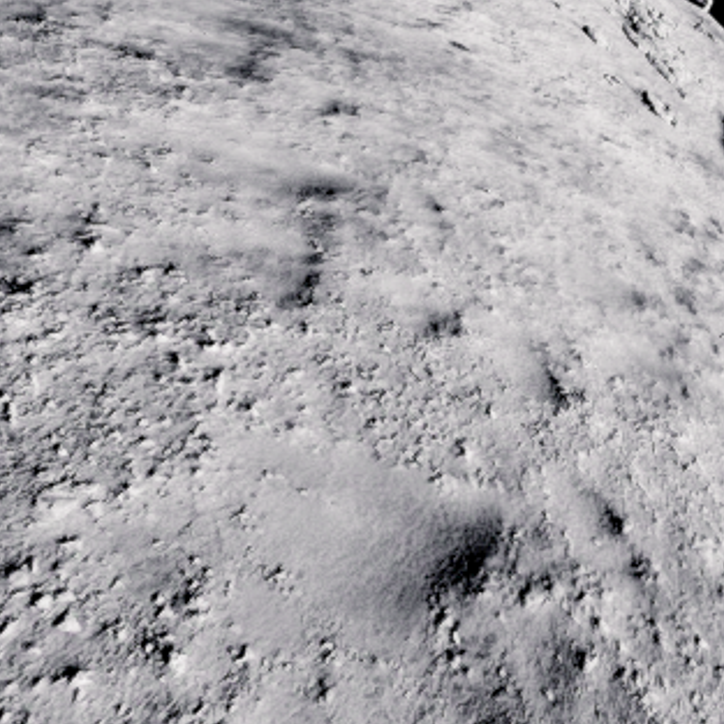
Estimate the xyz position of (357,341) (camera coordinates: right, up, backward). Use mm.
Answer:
(-8, 140, -5235)

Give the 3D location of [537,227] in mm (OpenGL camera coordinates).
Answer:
(2194, 1637, -8990)

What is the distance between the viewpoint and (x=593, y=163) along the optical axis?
45.7 ft

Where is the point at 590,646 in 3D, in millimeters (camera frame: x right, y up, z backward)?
(1218, -1502, -3760)

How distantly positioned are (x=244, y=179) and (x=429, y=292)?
185cm

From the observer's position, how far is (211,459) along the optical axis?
12.6 feet

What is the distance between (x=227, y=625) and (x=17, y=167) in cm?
361

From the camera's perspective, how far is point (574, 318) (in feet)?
23.9

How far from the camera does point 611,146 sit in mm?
16643

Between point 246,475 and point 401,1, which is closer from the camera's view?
point 246,475

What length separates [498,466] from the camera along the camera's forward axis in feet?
15.6

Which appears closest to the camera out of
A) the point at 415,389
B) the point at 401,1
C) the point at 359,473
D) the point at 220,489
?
the point at 220,489

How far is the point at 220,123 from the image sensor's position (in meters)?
7.13

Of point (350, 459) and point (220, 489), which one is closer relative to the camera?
point (220, 489)

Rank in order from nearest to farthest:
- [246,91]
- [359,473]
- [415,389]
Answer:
[359,473] < [415,389] < [246,91]

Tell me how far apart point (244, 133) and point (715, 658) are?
588 cm

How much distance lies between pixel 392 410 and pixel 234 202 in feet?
7.81

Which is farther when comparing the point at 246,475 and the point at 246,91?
the point at 246,91

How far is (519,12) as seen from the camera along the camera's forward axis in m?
24.3

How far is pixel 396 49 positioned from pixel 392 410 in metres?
9.67

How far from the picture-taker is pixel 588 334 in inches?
281

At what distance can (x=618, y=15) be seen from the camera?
109ft

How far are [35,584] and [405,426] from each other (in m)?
2.38
